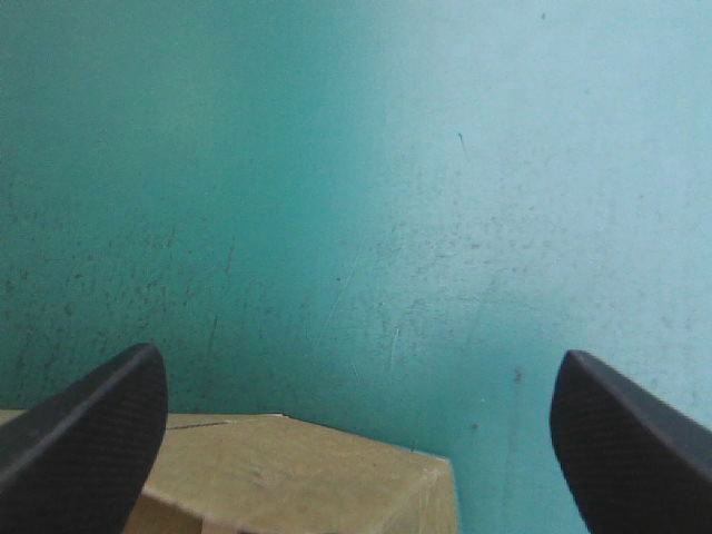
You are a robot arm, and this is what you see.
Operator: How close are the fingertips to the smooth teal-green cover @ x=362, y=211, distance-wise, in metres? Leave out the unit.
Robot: 0.233
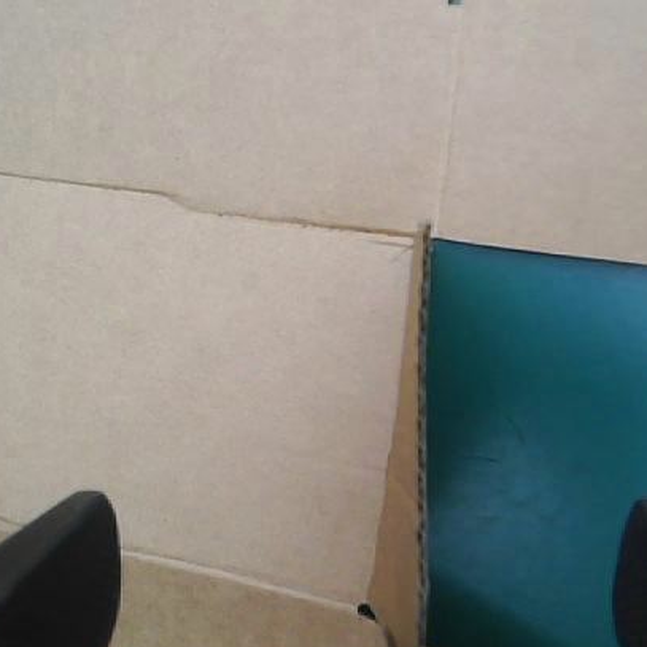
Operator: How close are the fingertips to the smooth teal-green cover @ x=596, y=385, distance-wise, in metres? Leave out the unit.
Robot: 0.114
